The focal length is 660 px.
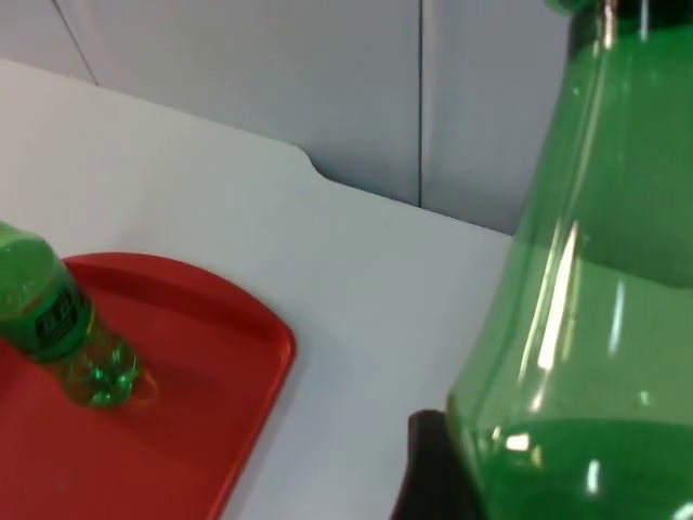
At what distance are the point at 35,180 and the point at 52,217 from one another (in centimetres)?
6.1

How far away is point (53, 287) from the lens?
0.430 meters

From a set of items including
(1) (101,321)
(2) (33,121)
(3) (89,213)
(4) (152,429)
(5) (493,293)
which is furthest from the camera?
(2) (33,121)

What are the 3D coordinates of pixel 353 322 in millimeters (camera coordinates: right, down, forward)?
(7, 37, 567)

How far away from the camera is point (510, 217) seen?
62.9 centimetres

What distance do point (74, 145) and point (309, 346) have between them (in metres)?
0.369

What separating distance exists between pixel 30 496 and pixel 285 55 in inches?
16.30

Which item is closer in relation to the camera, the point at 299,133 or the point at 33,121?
the point at 299,133

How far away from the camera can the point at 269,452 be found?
0.511 metres

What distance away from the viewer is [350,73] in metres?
0.562

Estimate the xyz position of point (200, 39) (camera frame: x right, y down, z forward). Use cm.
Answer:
(-13.3, -22.0, 61.2)

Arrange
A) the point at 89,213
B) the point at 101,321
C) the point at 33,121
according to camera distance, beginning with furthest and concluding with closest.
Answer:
the point at 33,121 > the point at 89,213 > the point at 101,321

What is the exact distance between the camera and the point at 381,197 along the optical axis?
2.099ft

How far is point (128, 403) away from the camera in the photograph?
54.5 cm

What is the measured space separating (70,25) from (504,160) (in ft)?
1.520

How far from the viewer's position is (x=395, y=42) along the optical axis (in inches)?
20.21

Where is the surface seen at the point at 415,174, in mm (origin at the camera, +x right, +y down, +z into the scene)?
(68, -101, 641)

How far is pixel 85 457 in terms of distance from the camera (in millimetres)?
523

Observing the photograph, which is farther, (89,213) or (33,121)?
(33,121)

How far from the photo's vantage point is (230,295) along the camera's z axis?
562 millimetres

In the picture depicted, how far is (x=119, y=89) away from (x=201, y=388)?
38.8 centimetres

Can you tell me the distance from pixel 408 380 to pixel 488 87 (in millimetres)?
238

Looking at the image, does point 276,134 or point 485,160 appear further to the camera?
point 276,134
